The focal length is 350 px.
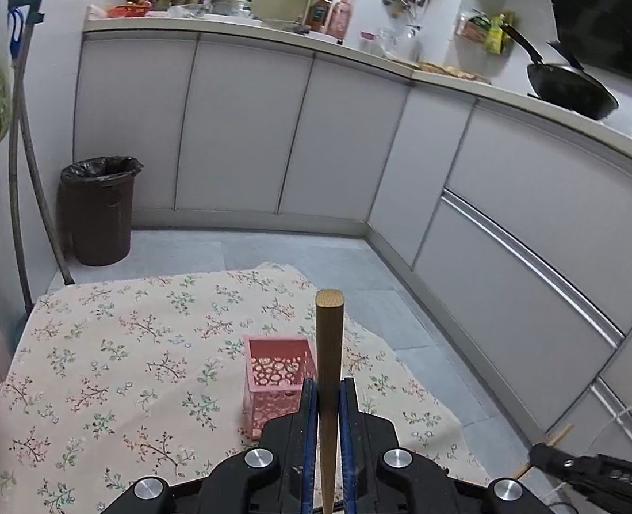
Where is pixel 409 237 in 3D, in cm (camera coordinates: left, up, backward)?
(-33.9, 7.5, -126.0)

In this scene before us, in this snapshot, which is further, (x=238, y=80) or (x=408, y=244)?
(x=408, y=244)

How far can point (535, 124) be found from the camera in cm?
74.4

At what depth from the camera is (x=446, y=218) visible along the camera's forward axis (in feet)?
3.541

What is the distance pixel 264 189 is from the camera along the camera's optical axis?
4.354ft

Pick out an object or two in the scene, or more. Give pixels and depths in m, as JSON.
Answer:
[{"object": "wooden chopstick", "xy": [329, 363], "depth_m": 0.099}, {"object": "floral-clothed table", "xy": [112, 387], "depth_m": 0.369}]

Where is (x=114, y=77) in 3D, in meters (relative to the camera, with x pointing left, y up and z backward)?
(0.658, 0.609, -0.921)

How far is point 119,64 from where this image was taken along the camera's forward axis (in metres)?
0.903

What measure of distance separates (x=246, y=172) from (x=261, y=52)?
44.7 centimetres

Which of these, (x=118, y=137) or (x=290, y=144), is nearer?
(x=118, y=137)

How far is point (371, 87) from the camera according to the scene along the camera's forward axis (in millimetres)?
1222

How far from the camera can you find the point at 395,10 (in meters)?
1.524

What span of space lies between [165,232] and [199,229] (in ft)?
0.444

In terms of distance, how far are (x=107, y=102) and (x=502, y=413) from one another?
1.552 m

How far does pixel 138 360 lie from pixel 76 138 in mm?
987

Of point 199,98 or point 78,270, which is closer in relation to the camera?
point 78,270

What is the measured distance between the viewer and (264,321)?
0.541 m

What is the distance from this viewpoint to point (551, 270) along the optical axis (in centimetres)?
70.6
